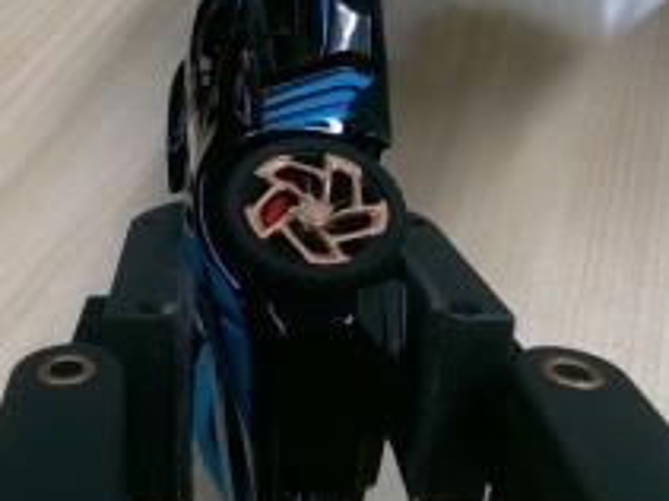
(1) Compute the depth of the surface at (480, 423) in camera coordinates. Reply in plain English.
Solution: The camera's distance to the surface at (480, 423) comes out to 0.079 m.
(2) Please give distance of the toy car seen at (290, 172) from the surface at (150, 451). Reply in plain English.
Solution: In the real scene, the toy car seen at (290, 172) and the surface at (150, 451) are separated by 0.035 m, point to point.
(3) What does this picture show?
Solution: It shows a shiny black toy car with blue markings and a copper-coloured wheel, between the dark jaws of a gripper.
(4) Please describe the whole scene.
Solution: A black gripper reaches in from the bottom, with a glossy black and blue toy car between its jaws. One of the car's wheels faces the camera, showing copper-coloured spokes and a bit of red behind them. Below is a pale surface with a wood grain, and something whitish and blurry is at the top right.
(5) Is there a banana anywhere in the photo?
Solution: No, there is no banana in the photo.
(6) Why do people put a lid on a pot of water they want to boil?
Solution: The lid keeps the heat in, so the water boils sooner.
